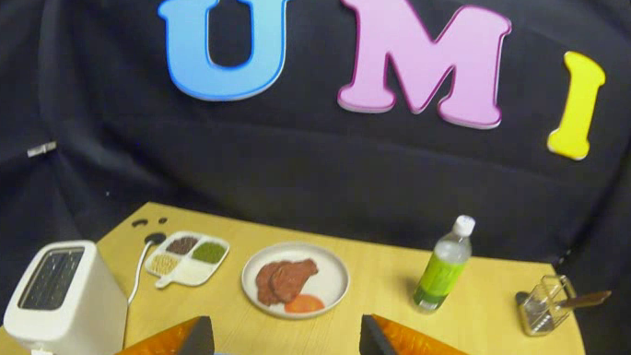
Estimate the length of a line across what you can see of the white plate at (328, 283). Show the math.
Real size: about 20.7 cm
Edge pixels: (241, 280), (348, 280)
Size in the image = 348 - 241 = 107 px
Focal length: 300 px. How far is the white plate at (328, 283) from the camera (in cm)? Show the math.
Depth = focal length * real size / size in the image = 300 * 20.7 / 107 = 58.0 cm
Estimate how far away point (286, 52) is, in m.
0.56
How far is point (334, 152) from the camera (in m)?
0.65
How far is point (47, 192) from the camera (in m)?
0.78
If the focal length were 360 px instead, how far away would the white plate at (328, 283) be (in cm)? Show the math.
Depth = focal length * real size / size in the image = 360 * 20.7 / 107 = 69.6 cm
